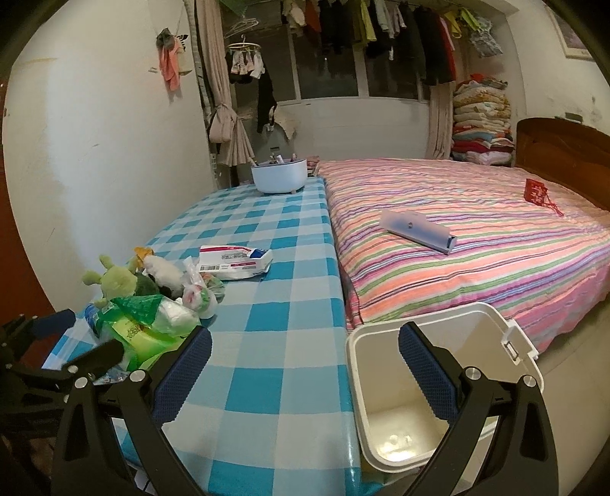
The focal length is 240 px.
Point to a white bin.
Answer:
(394, 391)

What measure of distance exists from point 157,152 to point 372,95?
2492mm

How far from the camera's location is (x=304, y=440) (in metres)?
0.161

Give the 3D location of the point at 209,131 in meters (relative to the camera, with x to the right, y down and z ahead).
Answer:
(-0.713, -0.972, 1.495)

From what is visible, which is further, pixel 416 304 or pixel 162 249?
pixel 162 249

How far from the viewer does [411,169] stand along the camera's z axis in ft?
3.562

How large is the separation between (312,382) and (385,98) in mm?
3043

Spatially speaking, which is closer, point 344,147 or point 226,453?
point 226,453

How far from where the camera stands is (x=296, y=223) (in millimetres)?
591

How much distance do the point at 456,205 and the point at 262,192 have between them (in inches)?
27.60

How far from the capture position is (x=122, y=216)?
2.339 ft

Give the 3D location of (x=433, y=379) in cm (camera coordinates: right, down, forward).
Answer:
(5.1, 4.7, 7.3)

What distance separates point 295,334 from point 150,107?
1.241 metres

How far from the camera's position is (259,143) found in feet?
6.473

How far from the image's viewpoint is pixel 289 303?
0.330 m

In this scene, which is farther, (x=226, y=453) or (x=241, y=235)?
(x=241, y=235)

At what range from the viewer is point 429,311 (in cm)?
32.2

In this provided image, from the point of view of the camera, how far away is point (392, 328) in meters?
0.262
